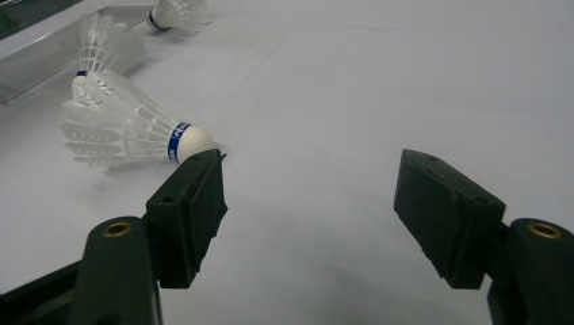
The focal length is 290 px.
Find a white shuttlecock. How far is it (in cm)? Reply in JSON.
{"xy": [176, 14], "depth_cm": 34.0}
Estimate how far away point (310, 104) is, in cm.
21.4
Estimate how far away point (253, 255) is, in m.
0.14
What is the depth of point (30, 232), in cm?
17.5
